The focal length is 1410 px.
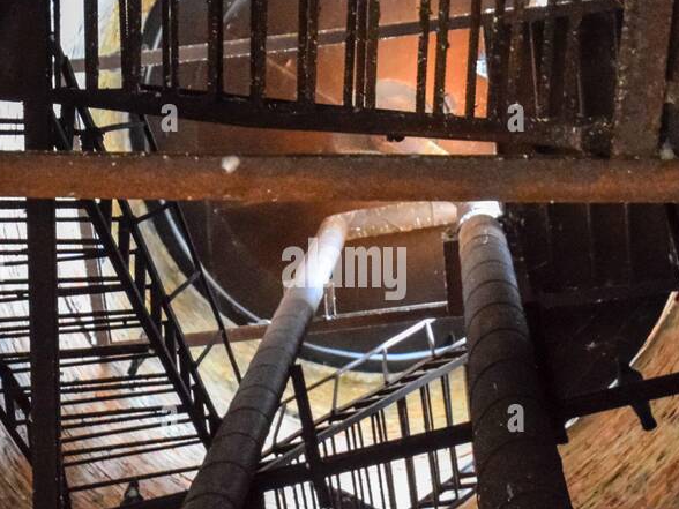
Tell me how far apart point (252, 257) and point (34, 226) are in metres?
10.5

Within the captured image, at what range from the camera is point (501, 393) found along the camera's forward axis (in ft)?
25.5

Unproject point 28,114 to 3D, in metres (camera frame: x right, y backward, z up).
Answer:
(-1.54, -7.03, 0.69)

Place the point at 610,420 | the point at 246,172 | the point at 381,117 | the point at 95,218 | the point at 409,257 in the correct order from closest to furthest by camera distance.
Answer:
the point at 246,172
the point at 381,117
the point at 95,218
the point at 610,420
the point at 409,257

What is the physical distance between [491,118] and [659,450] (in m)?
5.09

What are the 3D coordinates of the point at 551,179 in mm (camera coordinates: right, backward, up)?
(710, -4734, 251)

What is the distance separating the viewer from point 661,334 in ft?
40.4

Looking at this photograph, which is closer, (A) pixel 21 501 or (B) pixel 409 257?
(A) pixel 21 501

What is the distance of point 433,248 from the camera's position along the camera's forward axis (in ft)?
53.2

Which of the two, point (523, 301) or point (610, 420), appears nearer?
point (523, 301)

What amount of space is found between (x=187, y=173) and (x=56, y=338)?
2.40 m

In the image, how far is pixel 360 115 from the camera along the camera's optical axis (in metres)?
6.23

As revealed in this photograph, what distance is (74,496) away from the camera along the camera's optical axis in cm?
1079

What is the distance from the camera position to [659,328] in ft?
41.0

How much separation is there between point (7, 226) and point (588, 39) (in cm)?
541

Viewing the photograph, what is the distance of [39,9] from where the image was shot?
275 inches

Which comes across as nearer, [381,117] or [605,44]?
[381,117]

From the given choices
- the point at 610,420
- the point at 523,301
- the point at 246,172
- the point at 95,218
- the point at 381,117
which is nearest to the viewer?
the point at 246,172

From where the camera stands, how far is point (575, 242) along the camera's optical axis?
10.8 meters

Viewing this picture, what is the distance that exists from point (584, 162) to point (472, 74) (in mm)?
1186

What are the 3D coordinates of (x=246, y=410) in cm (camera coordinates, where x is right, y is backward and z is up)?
(-63, -947, -105)

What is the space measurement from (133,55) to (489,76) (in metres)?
1.67

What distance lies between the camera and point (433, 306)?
611 inches
